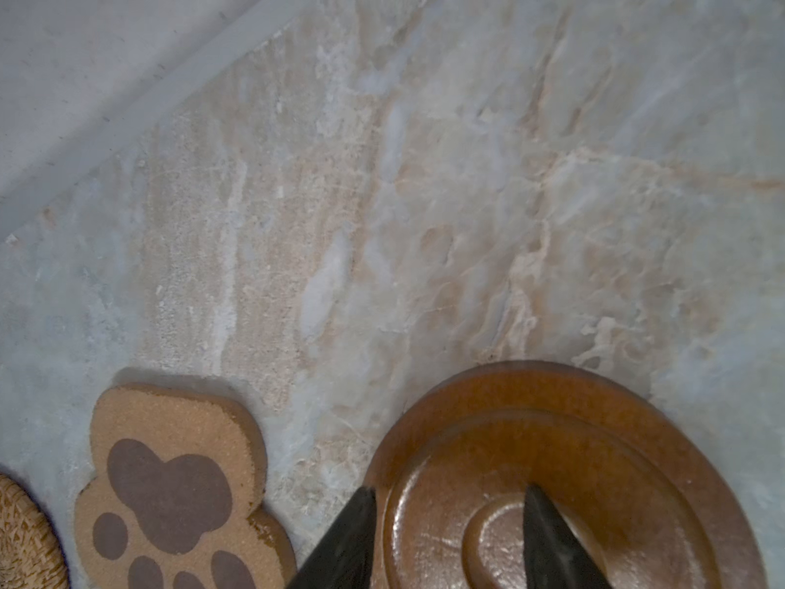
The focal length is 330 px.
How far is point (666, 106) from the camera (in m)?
0.085
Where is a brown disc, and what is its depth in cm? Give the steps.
Pixel: (624, 459)
Edge pixels: (365, 475), (720, 475)
Size in the image = 720 - 365 = 355 px
Physical size ≈ 9.6 cm
Distance from the camera = focal length × physical size / size in the image = 330 × 9.6 / 355 = 8.9 cm
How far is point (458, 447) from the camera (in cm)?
9.4
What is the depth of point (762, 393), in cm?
8.4
